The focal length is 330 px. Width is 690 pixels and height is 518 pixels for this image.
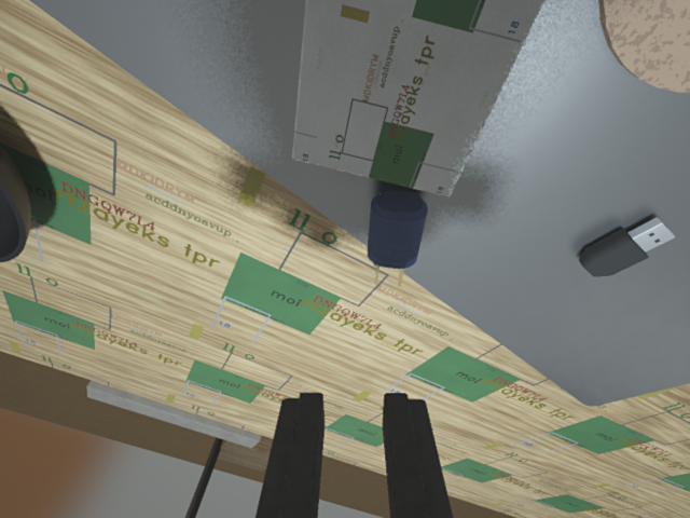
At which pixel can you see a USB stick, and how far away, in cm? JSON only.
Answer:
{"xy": [624, 248], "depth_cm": 15.1}

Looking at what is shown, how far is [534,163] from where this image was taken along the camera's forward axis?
0.14 meters

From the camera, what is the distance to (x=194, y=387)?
34.2 centimetres

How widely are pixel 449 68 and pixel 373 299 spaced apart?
141mm

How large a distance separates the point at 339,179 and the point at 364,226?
29 millimetres

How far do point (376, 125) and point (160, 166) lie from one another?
0.12 m

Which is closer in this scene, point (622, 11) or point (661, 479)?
point (622, 11)

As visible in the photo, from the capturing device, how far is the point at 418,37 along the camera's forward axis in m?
0.10

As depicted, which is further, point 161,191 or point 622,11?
point 161,191

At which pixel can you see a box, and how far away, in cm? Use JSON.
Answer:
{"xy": [403, 84], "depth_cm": 10.4}

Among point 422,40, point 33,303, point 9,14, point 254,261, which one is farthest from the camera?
point 33,303

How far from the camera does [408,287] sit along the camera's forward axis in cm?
20.2

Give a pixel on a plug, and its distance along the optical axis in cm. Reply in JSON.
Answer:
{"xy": [396, 230], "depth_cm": 14.6}

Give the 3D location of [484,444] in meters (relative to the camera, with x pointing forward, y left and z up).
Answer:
(0.342, -0.143, -0.190)

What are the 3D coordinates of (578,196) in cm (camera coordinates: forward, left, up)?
(14.9, -10.4, 2.8)

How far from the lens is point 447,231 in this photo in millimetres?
170

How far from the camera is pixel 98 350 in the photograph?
1.027ft

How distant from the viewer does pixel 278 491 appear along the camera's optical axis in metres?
0.08

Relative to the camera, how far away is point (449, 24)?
0.304 ft

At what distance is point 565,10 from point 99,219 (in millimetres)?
241
